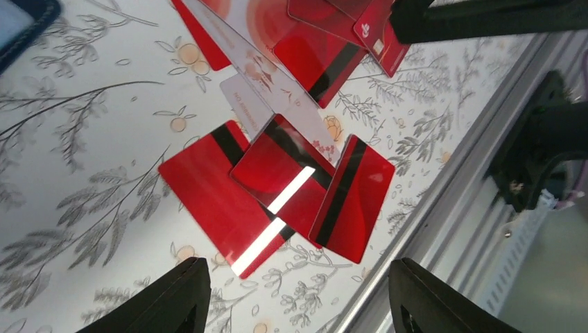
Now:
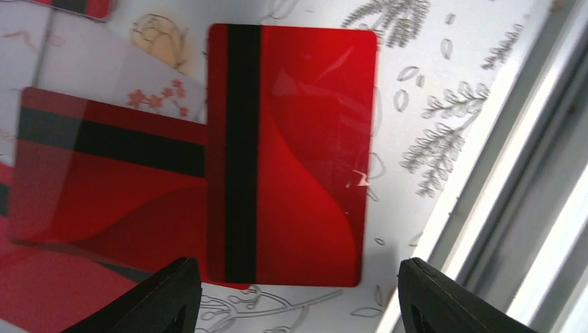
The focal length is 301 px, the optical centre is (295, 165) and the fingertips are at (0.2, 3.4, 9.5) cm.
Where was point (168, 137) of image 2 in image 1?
[321, 166]
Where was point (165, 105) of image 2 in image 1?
[324, 153]
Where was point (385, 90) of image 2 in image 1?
[391, 189]
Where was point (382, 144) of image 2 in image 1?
[384, 208]
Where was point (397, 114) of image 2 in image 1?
[391, 199]
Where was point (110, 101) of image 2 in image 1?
[307, 139]
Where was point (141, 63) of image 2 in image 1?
[323, 131]
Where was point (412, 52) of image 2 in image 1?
[401, 179]
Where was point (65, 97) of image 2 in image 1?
[291, 127]
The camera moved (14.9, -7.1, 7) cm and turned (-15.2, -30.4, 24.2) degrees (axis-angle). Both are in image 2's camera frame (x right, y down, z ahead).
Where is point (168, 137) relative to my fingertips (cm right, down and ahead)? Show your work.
Same point in image 1: (321, 166)
Lens distortion: small
Corrected for the turn = (321, 166) rotated by (15.2, 30.4, -24.2) degrees = (487, 22)
Shift in x = 487 - 168 = 319 px
Pixels from centre = 487 - 295 = 192 px
Depth = (focal length * move right - pixels from centre * move ahead) / shift = (301 * 14.9 - 192 * 7) / 319 = (4484.9 - 1344) / 319 = 3140.9 / 319 = 9.8 cm
Right of the camera = (x - centre x) * depth / focal length = (168 - 295) * 9.8 / 301 = -4.1 cm
Down from the camera = (y - centre y) * depth / focal length = (137 - 165) * 9.8 / 301 = -0.9 cm
From the fingertips = (right, down, depth) - fingertips = (-4.1, -0.9, 9.8) - (0.2, 3.4, 9.5) = (-4.3, -4.3, 0.3) cm
If I closed now, would that point be between the fingertips? no
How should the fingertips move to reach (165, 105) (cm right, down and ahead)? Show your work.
Same point in image 1: (324, 153)
Lens distortion: small
Corrected for the turn = (324, 153) rotated by (15.2, 30.4, -24.2) degrees = (485, 4)
Shift in x = 485 - 165 = 320 px
Pixels from centre = 485 - 295 = 190 px
Depth = (focal length * move right - pixels from centre * move ahead) / shift = (301 * 14.9 - 190 * 7) / 320 = (4484.9 - 1330) / 320 = 3154.9 / 320 = 9.9 cm
Right of the camera = (x - centre x) * depth / focal length = (165 - 295) * 9.9 / 301 = -4.3 cm
Down from the camera = (y - centre y) * depth / focal length = (105 - 165) * 9.9 / 301 = -2.0 cm
From the fingertips = (right, down, depth) - fingertips = (-4.3, -2.0, 9.9) - (0.2, 3.4, 9.5) = (-4.5, -5.4, 0.4) cm
If I closed now, would that point be between the fingertips? no
